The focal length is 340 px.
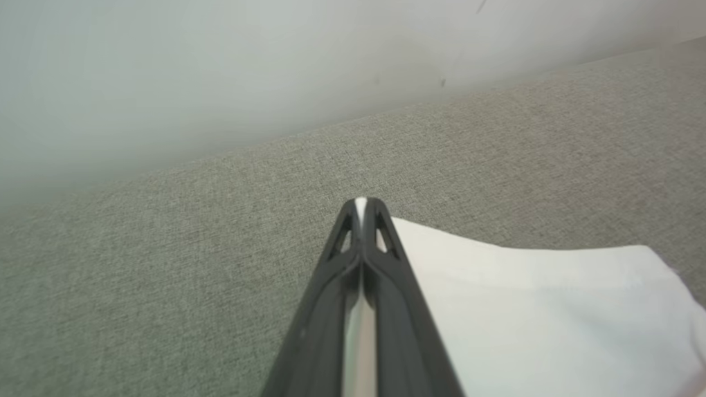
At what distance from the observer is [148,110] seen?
10.90 inches

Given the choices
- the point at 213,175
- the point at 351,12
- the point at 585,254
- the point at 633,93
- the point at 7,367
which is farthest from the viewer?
the point at 351,12

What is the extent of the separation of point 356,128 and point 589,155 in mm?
129

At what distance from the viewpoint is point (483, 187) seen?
160 millimetres

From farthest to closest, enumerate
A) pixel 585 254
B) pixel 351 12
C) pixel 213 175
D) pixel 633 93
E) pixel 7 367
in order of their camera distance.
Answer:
pixel 351 12 > pixel 633 93 > pixel 213 175 > pixel 585 254 > pixel 7 367

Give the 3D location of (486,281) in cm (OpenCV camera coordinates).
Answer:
(5.0, 3.2, 13.1)

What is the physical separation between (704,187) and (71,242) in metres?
0.30

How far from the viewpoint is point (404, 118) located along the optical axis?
0.666ft

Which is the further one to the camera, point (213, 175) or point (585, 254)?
point (213, 175)

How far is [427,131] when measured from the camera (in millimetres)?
193

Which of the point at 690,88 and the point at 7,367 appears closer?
the point at 7,367

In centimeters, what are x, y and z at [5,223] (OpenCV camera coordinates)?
(-15.3, 1.2, 14.2)

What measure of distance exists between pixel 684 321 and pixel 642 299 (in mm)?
15

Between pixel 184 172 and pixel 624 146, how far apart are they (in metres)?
0.24

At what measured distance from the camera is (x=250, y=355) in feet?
0.35

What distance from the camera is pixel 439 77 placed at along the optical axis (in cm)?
37.6

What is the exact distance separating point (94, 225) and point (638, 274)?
22.2cm

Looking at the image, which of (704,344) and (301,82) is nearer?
(704,344)

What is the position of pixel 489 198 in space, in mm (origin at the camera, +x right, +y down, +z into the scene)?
(62, 0, 155)

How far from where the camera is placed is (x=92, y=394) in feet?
0.32

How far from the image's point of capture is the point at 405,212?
14.9 cm

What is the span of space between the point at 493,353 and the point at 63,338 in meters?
0.14

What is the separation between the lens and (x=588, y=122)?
0.20 metres
